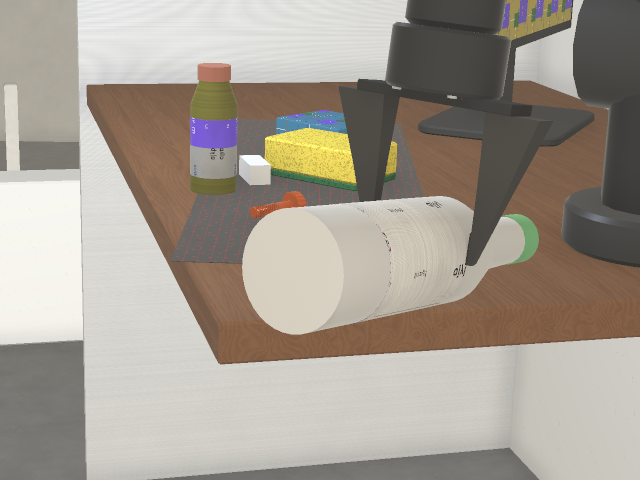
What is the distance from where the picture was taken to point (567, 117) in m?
1.557

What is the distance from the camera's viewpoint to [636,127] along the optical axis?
3.220 ft

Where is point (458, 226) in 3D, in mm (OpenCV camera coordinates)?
(73, -7, 677)

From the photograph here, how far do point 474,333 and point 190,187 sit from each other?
390 mm

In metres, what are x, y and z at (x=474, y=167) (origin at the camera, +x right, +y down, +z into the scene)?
(0.159, -0.074, 1.310)

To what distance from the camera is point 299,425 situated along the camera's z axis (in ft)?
6.485

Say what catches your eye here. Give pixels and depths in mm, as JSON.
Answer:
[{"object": "block", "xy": [254, 169], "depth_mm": 1198}, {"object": "sponge", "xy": [318, 158], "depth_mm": 1206}]

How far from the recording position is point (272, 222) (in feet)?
1.989

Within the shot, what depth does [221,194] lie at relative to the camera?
1.161 metres

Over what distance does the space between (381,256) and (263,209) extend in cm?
45.4

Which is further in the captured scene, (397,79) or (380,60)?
(380,60)

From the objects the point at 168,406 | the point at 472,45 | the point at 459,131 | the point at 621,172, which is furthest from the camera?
the point at 168,406

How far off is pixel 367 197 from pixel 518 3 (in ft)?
2.795

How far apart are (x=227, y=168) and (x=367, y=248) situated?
0.570 meters

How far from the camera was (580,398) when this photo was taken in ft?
5.996

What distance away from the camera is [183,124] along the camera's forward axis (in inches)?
58.63

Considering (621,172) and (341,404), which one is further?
(341,404)

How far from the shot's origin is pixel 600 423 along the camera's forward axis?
1.771 m
